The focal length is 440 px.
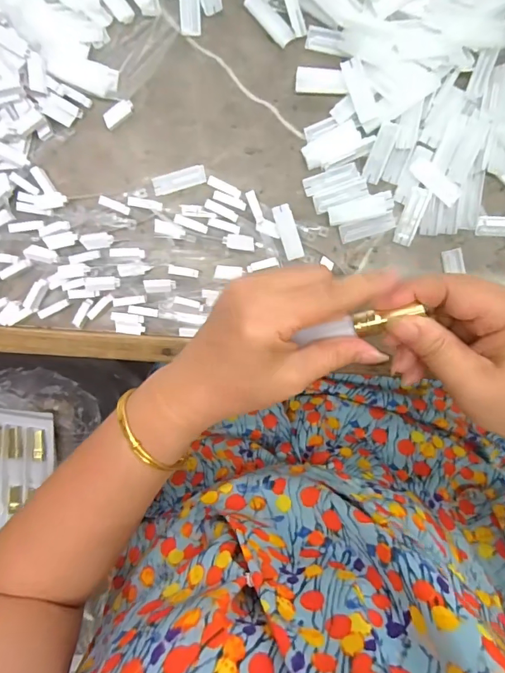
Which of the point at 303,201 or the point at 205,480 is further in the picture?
the point at 205,480

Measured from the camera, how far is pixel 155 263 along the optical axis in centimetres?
34.4

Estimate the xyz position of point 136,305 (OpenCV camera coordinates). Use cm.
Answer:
(-9.2, -2.4, 34.9)

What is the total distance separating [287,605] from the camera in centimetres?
20.6

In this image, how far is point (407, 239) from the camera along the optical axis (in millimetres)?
336

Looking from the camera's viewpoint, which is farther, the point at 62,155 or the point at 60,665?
the point at 62,155

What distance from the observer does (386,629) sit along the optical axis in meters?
0.206

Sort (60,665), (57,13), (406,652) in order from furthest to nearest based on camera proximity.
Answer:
1. (57,13)
2. (60,665)
3. (406,652)

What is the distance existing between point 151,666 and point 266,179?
31.3 cm

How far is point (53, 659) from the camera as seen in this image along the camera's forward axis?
238 mm

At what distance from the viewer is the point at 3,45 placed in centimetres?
31.3

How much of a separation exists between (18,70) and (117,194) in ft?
0.335

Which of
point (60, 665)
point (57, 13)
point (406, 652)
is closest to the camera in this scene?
point (406, 652)

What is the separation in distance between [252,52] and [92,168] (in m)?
0.148

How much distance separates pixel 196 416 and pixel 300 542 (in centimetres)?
10.4

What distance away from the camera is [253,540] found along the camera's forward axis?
0.803 ft

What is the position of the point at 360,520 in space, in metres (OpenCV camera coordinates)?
(0.061, 0.105, 0.241)

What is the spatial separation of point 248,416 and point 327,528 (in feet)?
0.511

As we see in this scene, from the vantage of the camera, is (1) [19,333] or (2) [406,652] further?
(1) [19,333]

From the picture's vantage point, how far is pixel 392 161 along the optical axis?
0.333 m

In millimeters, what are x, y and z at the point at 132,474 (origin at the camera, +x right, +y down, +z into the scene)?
(-72, 83, 255)

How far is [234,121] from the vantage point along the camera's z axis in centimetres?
33.9

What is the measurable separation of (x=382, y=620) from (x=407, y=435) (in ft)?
0.636
